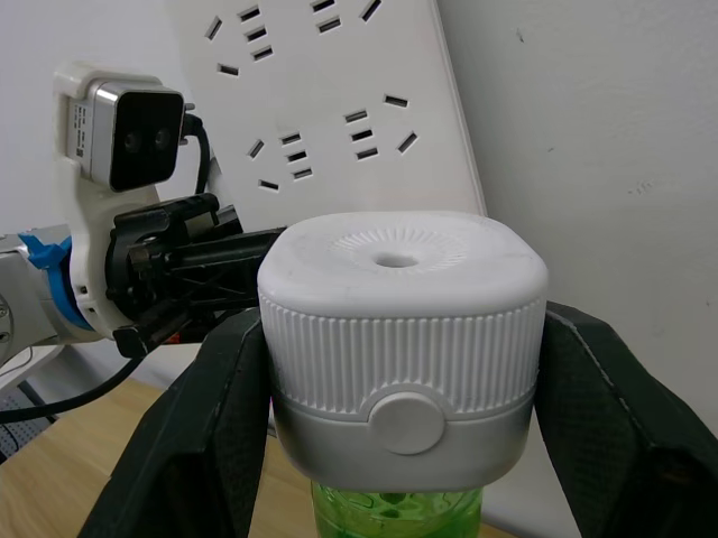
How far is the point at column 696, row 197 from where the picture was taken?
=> 15.1 cm
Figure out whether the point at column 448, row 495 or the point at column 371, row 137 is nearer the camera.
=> The point at column 448, row 495
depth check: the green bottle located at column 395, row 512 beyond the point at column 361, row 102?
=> No
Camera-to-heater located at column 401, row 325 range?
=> 7.1 cm
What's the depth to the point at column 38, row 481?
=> 46.8 cm
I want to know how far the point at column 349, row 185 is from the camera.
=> 16.7 cm
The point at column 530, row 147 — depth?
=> 17.1 cm
